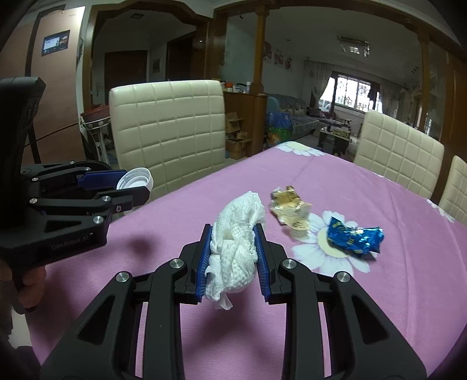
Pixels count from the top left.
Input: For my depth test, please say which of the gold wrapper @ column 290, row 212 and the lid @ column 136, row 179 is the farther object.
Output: The gold wrapper.
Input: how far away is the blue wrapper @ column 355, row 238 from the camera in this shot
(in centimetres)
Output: Approx. 18.1 cm.
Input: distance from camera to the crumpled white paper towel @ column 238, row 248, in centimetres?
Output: Approx. 9.7 cm.
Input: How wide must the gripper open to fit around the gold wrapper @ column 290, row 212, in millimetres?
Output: Approx. 45 mm.
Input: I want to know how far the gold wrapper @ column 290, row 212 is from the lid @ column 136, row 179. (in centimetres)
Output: Approx. 19.3 cm.
